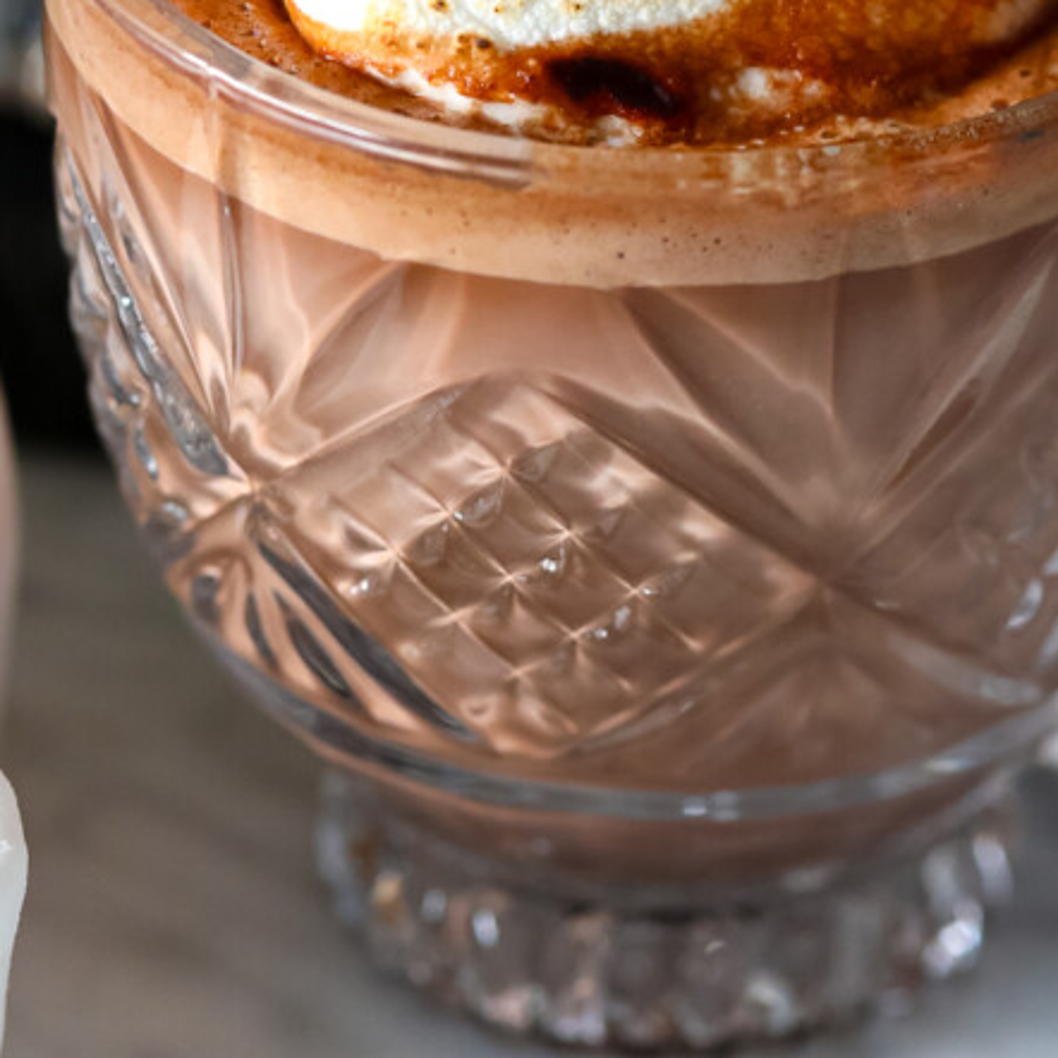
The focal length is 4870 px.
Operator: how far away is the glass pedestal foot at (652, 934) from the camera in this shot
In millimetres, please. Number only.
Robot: 345
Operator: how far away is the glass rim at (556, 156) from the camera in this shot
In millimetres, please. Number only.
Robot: 288
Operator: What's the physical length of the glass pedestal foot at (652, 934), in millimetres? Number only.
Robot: 46
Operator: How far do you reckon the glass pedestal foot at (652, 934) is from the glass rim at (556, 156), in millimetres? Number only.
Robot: 82
